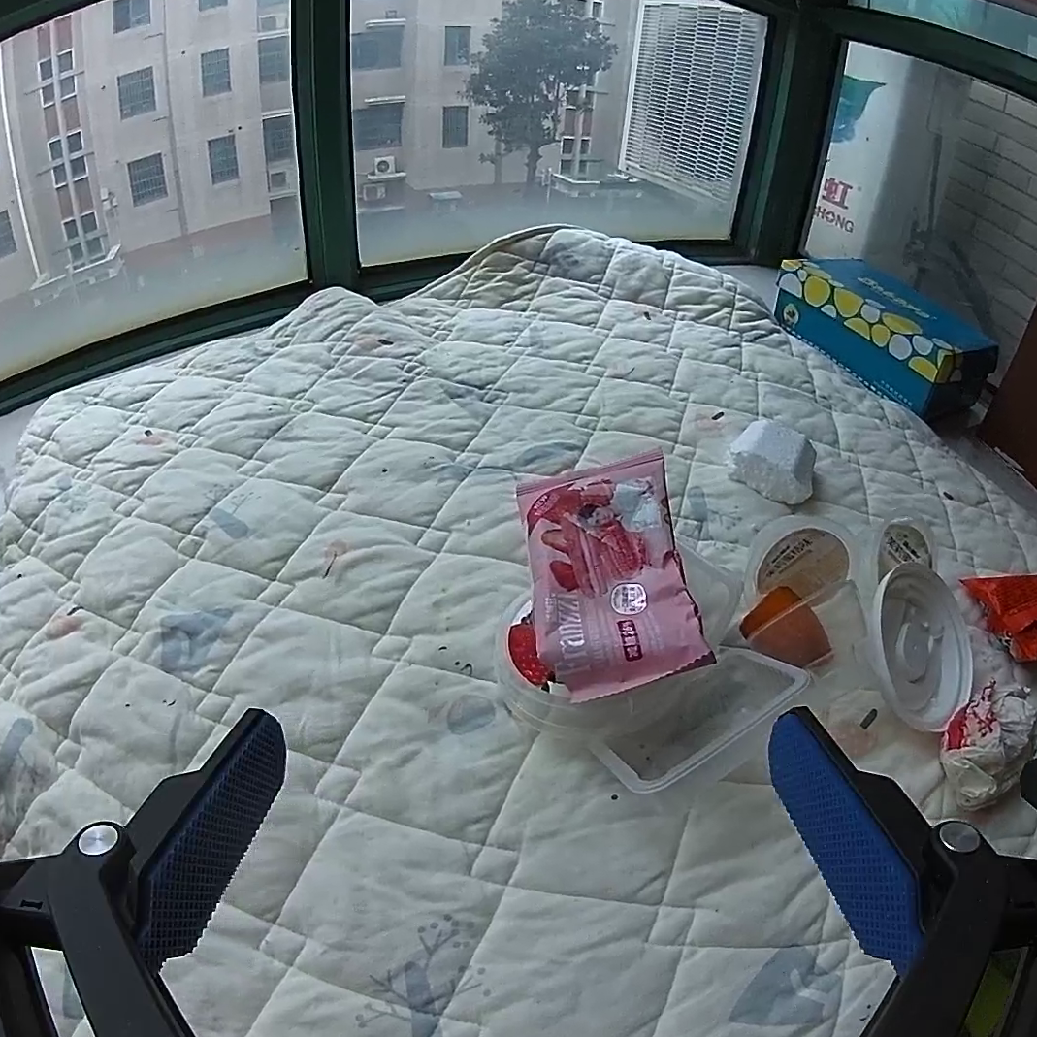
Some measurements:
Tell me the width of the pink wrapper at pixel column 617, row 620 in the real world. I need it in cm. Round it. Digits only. 7
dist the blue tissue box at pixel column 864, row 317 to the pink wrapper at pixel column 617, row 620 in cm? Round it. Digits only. 46
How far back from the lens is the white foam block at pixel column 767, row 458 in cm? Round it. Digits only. 37
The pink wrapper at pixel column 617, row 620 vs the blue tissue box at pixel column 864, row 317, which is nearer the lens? pink wrapper
